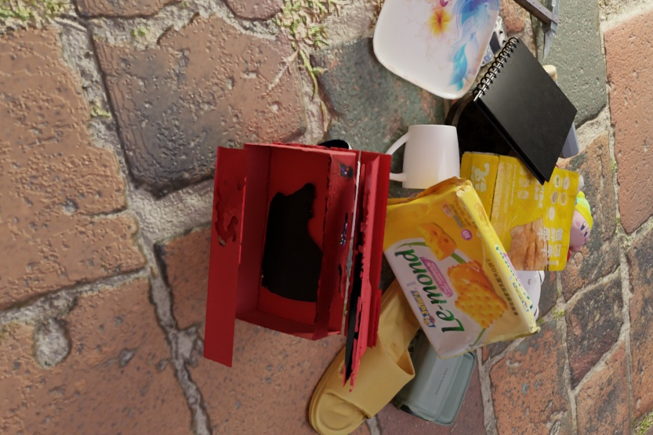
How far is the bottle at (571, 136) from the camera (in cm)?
125.2
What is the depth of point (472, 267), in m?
0.930
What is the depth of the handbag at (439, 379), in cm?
108.0
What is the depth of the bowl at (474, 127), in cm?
109.6
